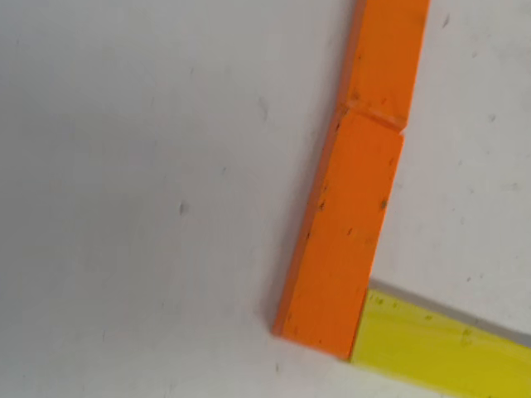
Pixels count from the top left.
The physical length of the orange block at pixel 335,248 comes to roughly 9.0 cm.
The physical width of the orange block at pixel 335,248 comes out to 3.1 cm.
